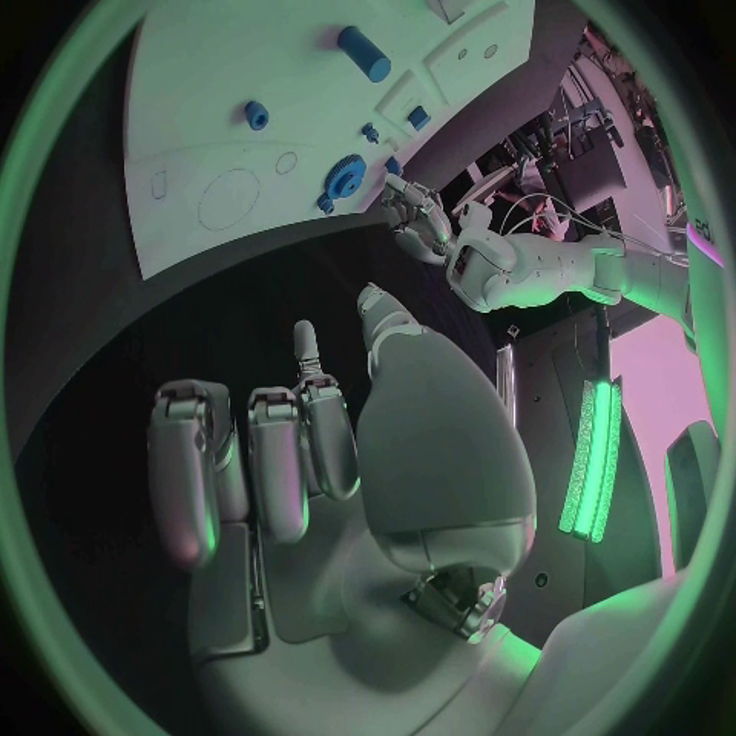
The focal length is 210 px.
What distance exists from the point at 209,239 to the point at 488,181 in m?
1.794

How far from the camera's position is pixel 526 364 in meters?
2.314

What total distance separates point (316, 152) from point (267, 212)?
78mm

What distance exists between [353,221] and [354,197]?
93 millimetres

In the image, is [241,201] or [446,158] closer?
[241,201]

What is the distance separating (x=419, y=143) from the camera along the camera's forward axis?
0.255 meters

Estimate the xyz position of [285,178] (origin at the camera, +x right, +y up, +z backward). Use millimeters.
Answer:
(-80, 160, -174)

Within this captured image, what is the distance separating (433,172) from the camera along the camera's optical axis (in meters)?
0.436

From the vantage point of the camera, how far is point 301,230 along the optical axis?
0.957 feet

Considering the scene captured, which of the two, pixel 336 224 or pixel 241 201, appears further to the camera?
pixel 336 224

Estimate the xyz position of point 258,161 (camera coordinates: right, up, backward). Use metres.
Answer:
(-0.091, 0.145, -0.133)

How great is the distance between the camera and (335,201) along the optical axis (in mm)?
284

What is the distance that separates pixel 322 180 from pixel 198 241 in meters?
0.158

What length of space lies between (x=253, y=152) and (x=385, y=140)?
183 millimetres

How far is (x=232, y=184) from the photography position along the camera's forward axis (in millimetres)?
133

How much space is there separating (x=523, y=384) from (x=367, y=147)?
2.918 metres

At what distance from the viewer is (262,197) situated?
0.573 feet

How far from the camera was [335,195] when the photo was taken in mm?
242

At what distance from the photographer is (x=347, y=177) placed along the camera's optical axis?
0.220 m

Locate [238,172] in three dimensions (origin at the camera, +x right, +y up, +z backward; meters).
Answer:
(-0.106, 0.134, -0.128)
